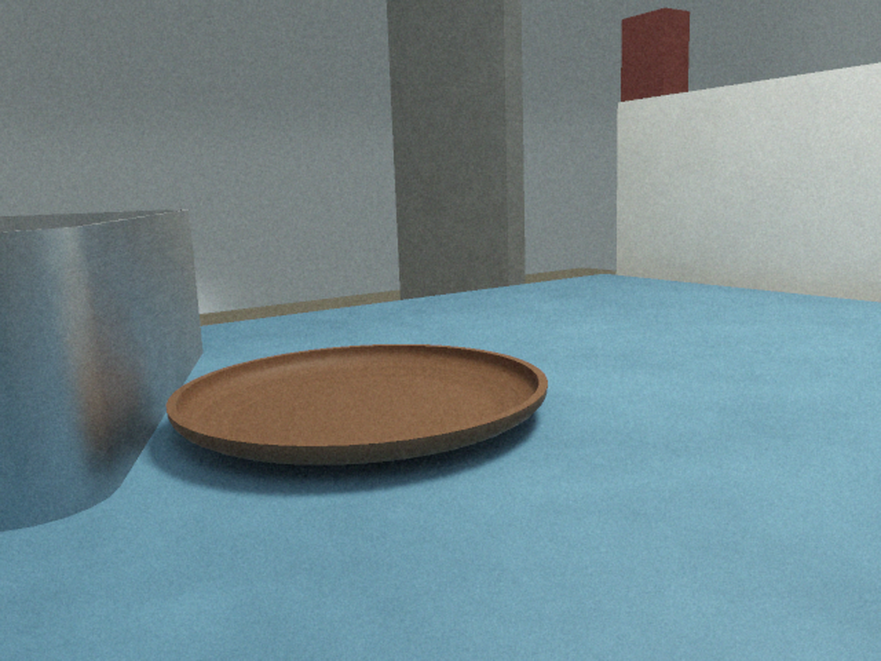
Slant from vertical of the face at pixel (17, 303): 0°
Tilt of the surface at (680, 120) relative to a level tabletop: 90°
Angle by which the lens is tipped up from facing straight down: 79°
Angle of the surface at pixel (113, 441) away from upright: 0°
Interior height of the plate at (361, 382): 0.6 inches
